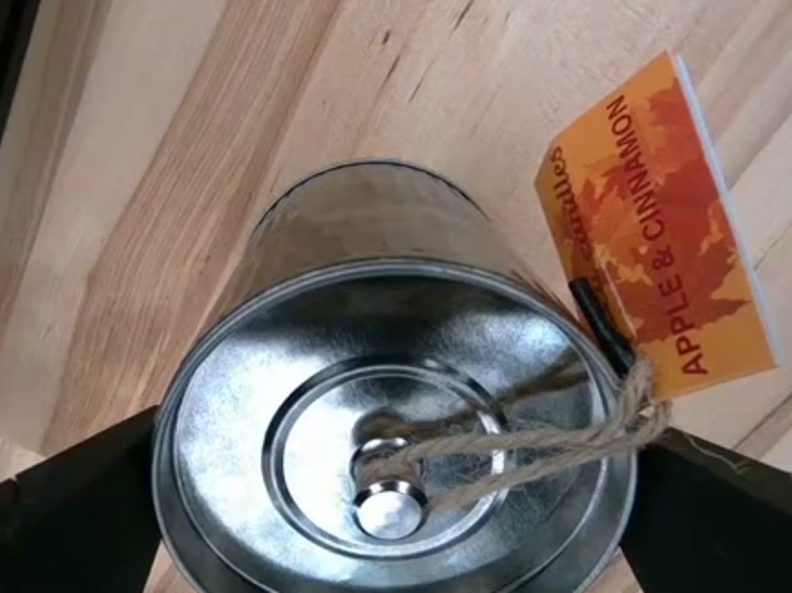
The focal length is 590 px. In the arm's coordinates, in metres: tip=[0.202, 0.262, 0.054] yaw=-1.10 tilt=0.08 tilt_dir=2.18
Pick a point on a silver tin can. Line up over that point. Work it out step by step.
Silver tin can: at (391, 325)
Where the gripper would land: (388, 437)
Gap right in the picture ≈ -0.001 m
Gap up in the picture ≈ 0.027 m
Picture right, in the arm's axes = (cos(yaw), sin(yaw)) = (cos(-1.10), sin(-1.10)) = (0.454, -0.891)
Picture up, in the arm's axes = (-sin(yaw), cos(yaw)) = (0.891, 0.454)
Move = gap right × picture right + gap up × picture up = -0.001 × (0.454, -0.891) + 0.027 × (0.891, 0.454) = (0.024, 0.013) m
New position = tip + move = (0.202, 0.262) + (0.024, 0.013) = (0.226, 0.275) m
Length of the move = √(0.024² + 0.013²) = 0.027 m
Lined up before the move (within 0.02 m)? 0.027 ≥ 0.02, so no
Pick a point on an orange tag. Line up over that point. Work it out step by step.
Orange tag: at (676, 239)
Where the gripper would land: (388, 437)
Gap right in the picture ≈ 0.040 m
Gap up in the picture ≈ 0.039 m
Picture right, in the arm's axes = (cos(yaw), sin(yaw)) = (cos(-1.10), sin(-1.10)) = (0.454, -0.891)
Picture up, in the arm's axes = (-sin(yaw), cos(yaw)) = (0.891, 0.454)
Move = gap right × picture right + gap up × picture up = 0.040 × (0.454, -0.891) + 0.039 × (0.891, 0.454) = (0.053, -0.018) m
New position = tip + move = (0.202, 0.262) + (0.053, -0.018) = (0.255, 0.244) m
Length of the move = √(0.053² + (-0.018)²) = 0.056 m
Lined up before the move (within 0.02 m)? 0.056 ≥ 0.02, so no
